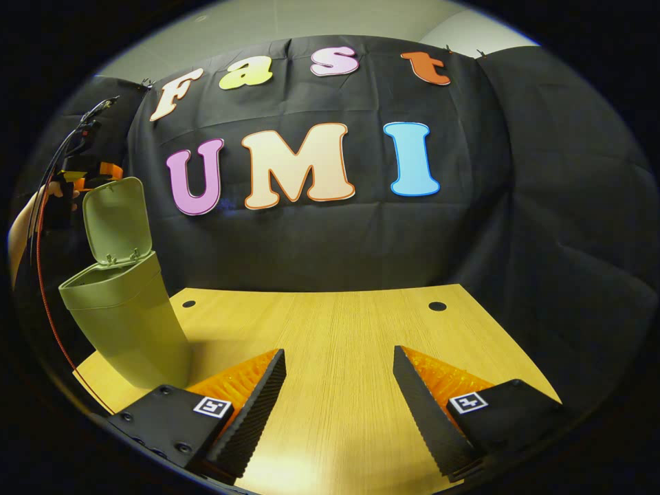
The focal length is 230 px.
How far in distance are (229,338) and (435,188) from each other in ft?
2.72

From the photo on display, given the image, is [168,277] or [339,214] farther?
[168,277]

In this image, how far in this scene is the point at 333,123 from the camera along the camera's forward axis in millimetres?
658

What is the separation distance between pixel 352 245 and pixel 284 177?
0.36 metres

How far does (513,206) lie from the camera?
65.4 centimetres

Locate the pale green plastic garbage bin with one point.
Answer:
(122, 324)

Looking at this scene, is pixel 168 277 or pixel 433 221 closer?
pixel 433 221

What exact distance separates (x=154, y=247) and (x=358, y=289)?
961 mm

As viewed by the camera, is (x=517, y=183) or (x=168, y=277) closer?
(x=517, y=183)

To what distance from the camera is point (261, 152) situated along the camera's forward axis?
0.69 meters

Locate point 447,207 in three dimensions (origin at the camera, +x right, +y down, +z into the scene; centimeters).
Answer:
(40.8, -16.3, 68.1)

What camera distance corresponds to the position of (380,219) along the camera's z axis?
2.337 feet

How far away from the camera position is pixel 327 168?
0.69 metres

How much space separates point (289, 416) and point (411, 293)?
57.8 centimetres

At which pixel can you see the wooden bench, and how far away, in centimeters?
[344, 330], 53.6 centimeters

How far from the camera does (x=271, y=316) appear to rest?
2.011 ft

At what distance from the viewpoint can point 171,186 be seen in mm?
734

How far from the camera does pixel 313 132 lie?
669 mm

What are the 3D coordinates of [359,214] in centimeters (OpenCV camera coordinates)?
(9.8, -12.5, 71.5)
